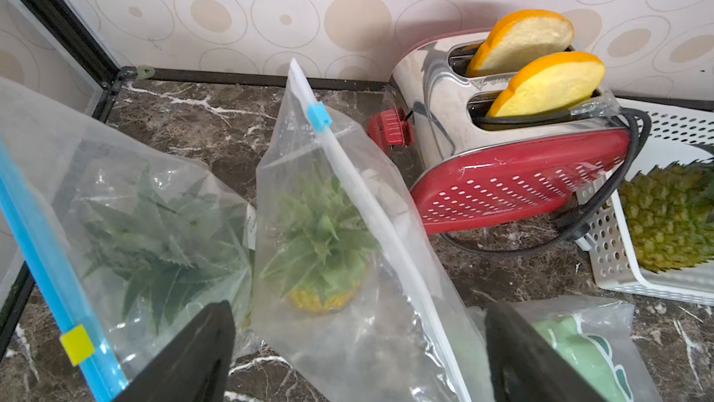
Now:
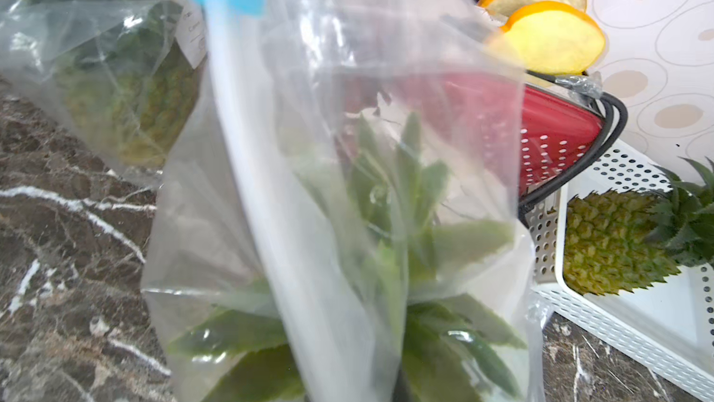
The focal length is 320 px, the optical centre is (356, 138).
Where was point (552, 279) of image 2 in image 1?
[631, 277]
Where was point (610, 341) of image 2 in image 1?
[708, 303]
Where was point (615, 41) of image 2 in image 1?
[605, 14]
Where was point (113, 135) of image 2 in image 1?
hidden
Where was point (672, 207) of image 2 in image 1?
out of view
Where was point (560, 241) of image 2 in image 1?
[626, 239]
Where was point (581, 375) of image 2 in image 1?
[692, 347]
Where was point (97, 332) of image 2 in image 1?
out of view
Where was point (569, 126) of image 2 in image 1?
[598, 149]
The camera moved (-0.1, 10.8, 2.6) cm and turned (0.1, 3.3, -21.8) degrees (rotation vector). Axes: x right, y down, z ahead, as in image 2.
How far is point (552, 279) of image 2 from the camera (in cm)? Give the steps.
Same point in image 1: (631, 277)
Lens distortion: small, but non-square pixels can throw off triangulation
Estimated depth ≈ 36.1 cm
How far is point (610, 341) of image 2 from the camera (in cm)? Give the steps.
Same point in image 1: (708, 303)
Lens distortion: small, but non-square pixels can throw off triangulation
Estimated depth ≈ 41.8 cm
